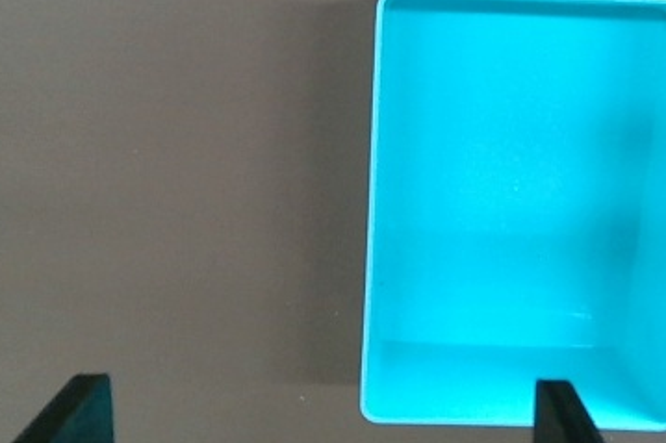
Question: the move, not forward, that aims the claw at the turquoise bin at 551,126?
Answer: The move is 15.6 cm right and 1.7 cm up.

Question: If the gripper moves 30 cm in the direction it points, is it still short of the turquoise bin at 551,126, or not?
Answer: Yes.

